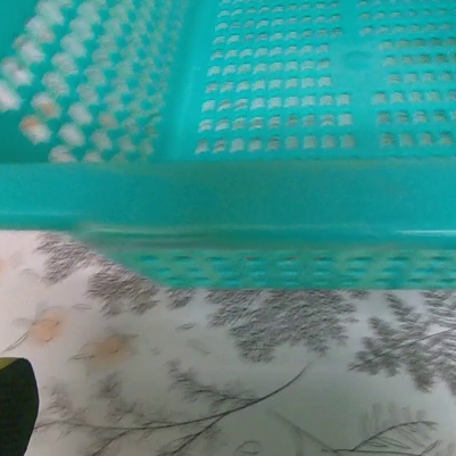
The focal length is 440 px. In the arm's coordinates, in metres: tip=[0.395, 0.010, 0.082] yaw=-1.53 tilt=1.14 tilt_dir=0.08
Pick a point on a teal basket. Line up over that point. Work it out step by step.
Teal basket: at (235, 113)
Going straight down, the gripper lands at: (268, 443)
Offset right in the picture ≈ -0.009 m
Offset up in the picture ≈ 0.157 m
Picture right, in the arm's axes = (cos(yaw), sin(yaw)) = (cos(-1.53), sin(-1.53)) = (0.041, -0.999)
Picture up, in the arm's axes = (-sin(yaw), cos(yaw)) = (0.999, 0.041)
Move = offset right × picture right + offset up × picture up = -0.009 × (0.041, -0.999) + 0.157 × (0.999, 0.041) = (0.156, 0.015) m
New position = tip + move = (0.395, 0.010) + (0.156, 0.015) = (0.551, 0.025) m
Distance to move = √(0.156² + 0.015²) = 0.157 m
Already lined up (within 0.02 m)? 0.157 ≥ 0.02, so no
